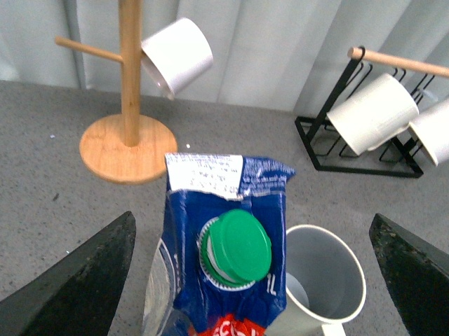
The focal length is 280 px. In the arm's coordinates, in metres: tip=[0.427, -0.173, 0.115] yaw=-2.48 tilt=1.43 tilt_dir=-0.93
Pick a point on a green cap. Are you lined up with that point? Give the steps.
Green cap: at (236, 244)
Where the gripper would land if it went straight down: (241, 248)
Gap right in the picture ≈ -0.003 m
Gap up in the picture ≈ 0.001 m
Picture right, in the arm's axes = (cos(yaw), sin(yaw)) = (cos(-2.48), sin(-2.48)) = (-0.789, -0.614)
Picture up, in the arm's axes = (-sin(yaw), cos(yaw)) = (0.614, -0.789)
Move = gap right × picture right + gap up × picture up = -0.003 × (-0.789, -0.614) + 0.001 × (0.614, -0.789) = (0.003, 0.001) m
Target = tip + move = (0.427, -0.173) + (0.003, 0.001) = (0.430, -0.172) m
Length of the move = √(0.003² + 0.001²) = 0.003 m
Lined up (within 0.02 m)? 0.003 < 0.02, so yes
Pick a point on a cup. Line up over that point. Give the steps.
Cup: at (379, 111)
Where the gripper would land if it went straight down: (241, 248)
Gap right in the picture ≈ 0.223 m
Gap up in the picture ≈ 0.295 m
Picture right, in the arm's axes = (cos(yaw), sin(yaw)) = (cos(-2.48), sin(-2.48)) = (-0.789, -0.614)
Picture up, in the arm's axes = (-sin(yaw), cos(yaw)) = (0.614, -0.789)
Move = gap right × picture right + gap up × picture up = 0.223 × (-0.789, -0.614) + 0.295 × (0.614, -0.789) = (0.005, -0.370) m
Target = tip + move = (0.427, -0.173) + (0.005, -0.370) = (0.432, -0.543) m
Length of the move = √(0.005² + (-0.370)²) = 0.370 m
Lined up before moving (within 0.02 m)? 0.370 ≥ 0.02, so no
